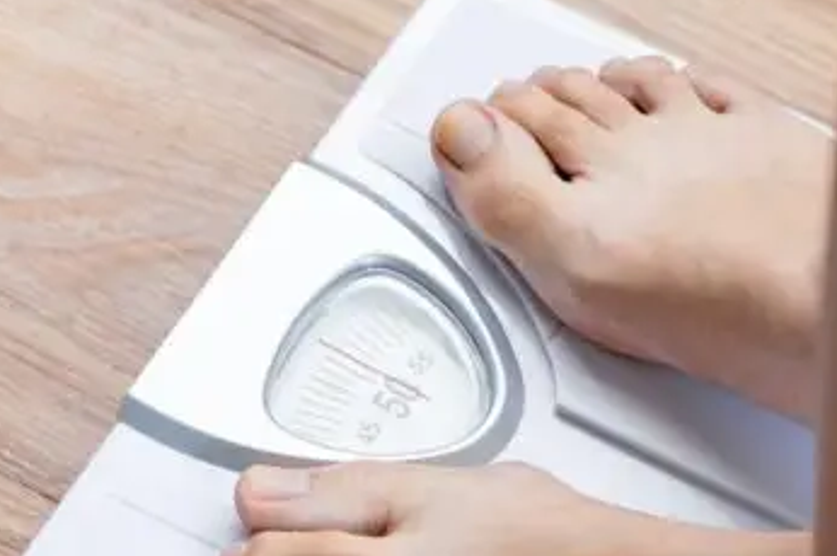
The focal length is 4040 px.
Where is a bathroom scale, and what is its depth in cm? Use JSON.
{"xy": [593, 419], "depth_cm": 107.1}
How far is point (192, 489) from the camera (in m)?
1.061
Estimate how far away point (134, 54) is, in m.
1.196
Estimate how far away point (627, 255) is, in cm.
106.4
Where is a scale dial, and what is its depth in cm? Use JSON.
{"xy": [381, 371], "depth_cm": 109.0}
